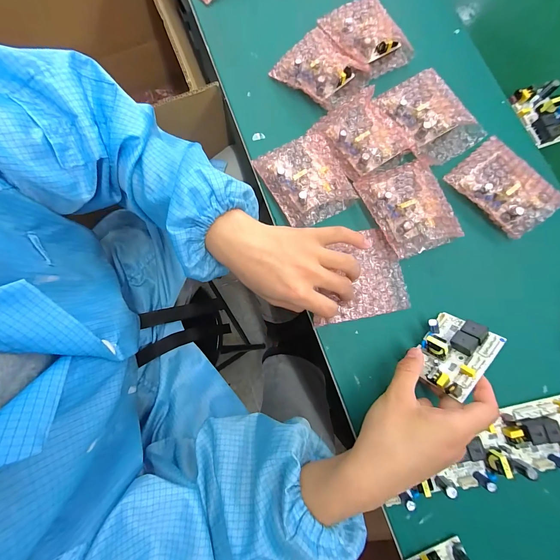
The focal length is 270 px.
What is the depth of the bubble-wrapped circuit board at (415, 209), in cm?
32.1
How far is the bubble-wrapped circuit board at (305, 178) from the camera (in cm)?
33.6
